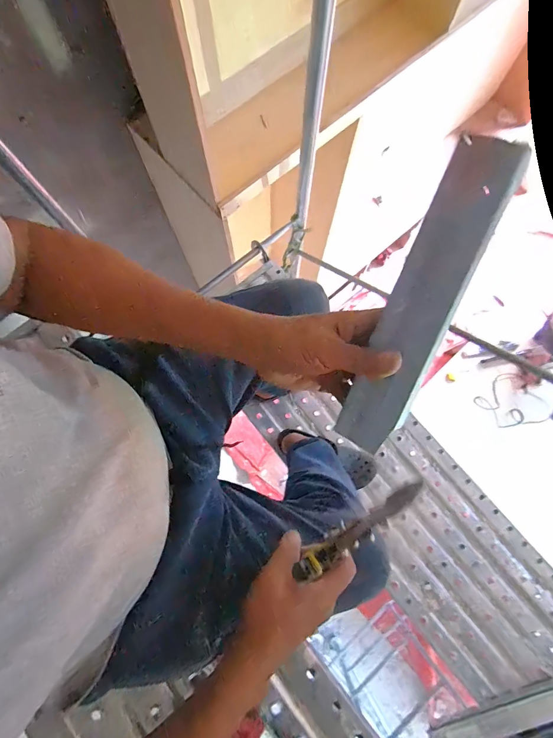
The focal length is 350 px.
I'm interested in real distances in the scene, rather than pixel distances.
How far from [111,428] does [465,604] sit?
3.233ft

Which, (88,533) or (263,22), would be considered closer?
(88,533)

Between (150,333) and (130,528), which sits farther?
(150,333)

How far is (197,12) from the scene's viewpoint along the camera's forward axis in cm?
83.2

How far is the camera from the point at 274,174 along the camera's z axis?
3.290ft

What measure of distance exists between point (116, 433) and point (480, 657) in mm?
1016

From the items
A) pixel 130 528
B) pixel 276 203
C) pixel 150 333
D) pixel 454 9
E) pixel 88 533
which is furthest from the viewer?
pixel 276 203

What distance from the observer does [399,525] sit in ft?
2.95

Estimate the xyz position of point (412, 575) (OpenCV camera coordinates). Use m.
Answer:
(0.343, 0.521, 0.878)

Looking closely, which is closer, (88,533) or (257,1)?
(88,533)

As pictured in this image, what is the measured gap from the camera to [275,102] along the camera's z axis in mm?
1022

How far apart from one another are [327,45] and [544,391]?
93.20 inches

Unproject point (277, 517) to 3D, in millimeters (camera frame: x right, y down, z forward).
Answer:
(1, 203, 473)

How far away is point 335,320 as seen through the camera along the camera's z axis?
30.5 centimetres

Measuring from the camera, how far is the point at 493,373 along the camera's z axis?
2.34 metres

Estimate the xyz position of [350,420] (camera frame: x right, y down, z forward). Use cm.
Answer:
(6.5, 4.5, 30.3)

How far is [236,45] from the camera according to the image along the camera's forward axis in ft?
3.06

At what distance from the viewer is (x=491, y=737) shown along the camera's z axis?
2.502 feet

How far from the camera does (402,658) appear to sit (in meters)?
1.97

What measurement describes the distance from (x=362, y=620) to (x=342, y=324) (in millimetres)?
2654

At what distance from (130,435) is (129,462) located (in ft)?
0.08

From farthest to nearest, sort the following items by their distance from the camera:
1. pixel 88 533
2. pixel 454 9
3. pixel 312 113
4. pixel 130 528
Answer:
pixel 454 9
pixel 312 113
pixel 130 528
pixel 88 533

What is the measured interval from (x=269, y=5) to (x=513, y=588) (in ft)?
5.27
